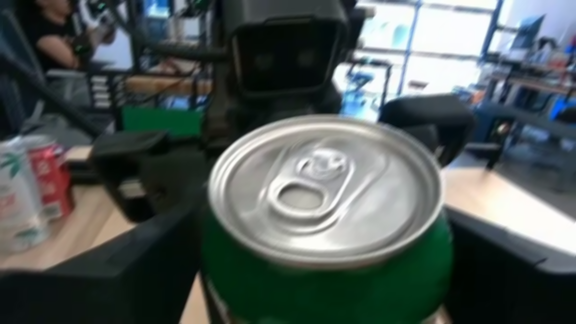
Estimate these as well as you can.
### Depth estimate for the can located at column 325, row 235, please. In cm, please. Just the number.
6.6

